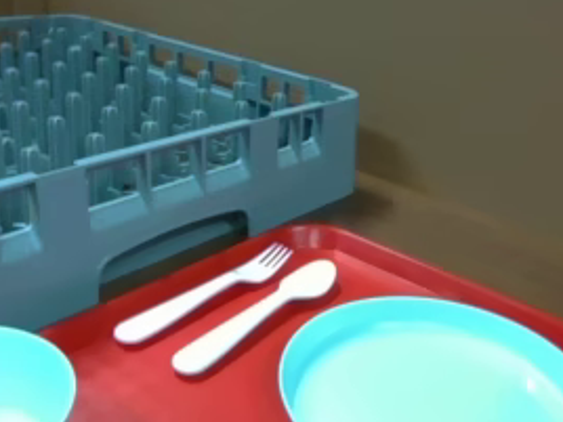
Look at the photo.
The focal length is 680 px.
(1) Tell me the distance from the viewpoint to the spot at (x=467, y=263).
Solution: The camera is 56.6 centimeters from the spot at (x=467, y=263).
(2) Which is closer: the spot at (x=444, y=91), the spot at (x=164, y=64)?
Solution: That would be the spot at (x=444, y=91).
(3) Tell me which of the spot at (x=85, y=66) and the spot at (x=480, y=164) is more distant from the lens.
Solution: That would be the spot at (x=85, y=66).
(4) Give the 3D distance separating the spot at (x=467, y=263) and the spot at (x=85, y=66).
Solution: Close to 50.0 centimeters.
